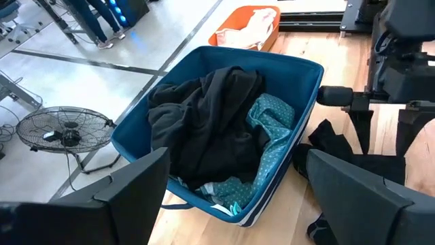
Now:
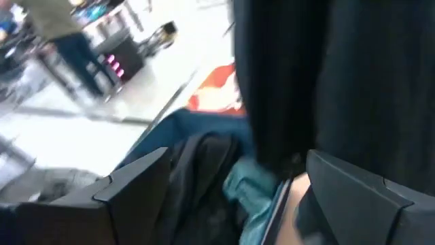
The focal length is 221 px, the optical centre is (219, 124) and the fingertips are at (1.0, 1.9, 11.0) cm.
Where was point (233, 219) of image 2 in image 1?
[256, 141]
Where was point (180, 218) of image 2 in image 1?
[209, 137]
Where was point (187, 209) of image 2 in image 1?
[215, 131]
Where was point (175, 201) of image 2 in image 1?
[205, 124]
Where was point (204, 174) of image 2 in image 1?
[230, 104]
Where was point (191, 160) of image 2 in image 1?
[219, 91]
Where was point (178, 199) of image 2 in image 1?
[207, 122]
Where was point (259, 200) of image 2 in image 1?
[280, 128]
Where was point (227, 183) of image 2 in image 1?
[251, 112]
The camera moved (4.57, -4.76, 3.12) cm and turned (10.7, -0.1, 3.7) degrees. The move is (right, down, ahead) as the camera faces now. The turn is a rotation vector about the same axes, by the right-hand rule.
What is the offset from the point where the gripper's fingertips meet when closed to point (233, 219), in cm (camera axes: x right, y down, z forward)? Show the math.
In image 1: (256, 141)
Lens distortion: small
With the camera's turn undone = (256, 141) rotated by (-10.7, 0.1, -3.7) degrees = (260, 181)
Parallax in y = 181 - 219 = -38 px
Pixels from centre = 181 - 124 = 57 px
Depth = (focal length × move down - pixels from centre × move ahead) / parallax = (221 × (-4.76) - 57 × 3.12) / (-38) = (-1051.96 - 177.84) / (-38) = -1229.8 / (-38) = 32.4 cm
Right of the camera = (x - centre x) × depth / focal length = (233 - 219) × 32.4 / 221 = 2.1 cm
Down from the camera = (y - centre y) × depth / focal length = (219 - 124) × 32.4 / 221 = 13.9 cm
From the fingertips = (right, down, depth) - fingertips = (2.1, 13.9, 32.4) - (1.0, 1.9, 11.0) = (1.1, 12.0, 21.4) cm
If I closed now, would that point be between the fingertips? no
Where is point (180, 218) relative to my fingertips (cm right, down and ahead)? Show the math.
In image 1: (209, 137)
Lens distortion: small
With the camera's turn undone = (209, 137) rotated by (-10.7, 0.1, -3.7) degrees = (211, 180)
Parallax in y = 180 - 218 = -38 px
Pixels from centre = 180 - 124 = 56 px
Depth = (focal length × move down - pixels from centre × move ahead) / parallax = (221 × (-4.76) - 56 × 3.12) / (-38) = (-1051.96 - 174.72) / (-38) = -1226.68 / (-38) = 32.3 cm
Right of the camera = (x - centre x) × depth / focal length = (180 - 219) × 32.3 / 221 = -5.7 cm
Down from the camera = (y - centre y) × depth / focal length = (218 - 124) × 32.3 / 221 = 13.7 cm
From the fingertips = (right, down, depth) - fingertips = (-5.7, 13.7, 32.3) - (1.0, 1.9, 11.0) = (-6.7, 11.8, 21.3) cm
If I closed now, would that point be between the fingertips? no
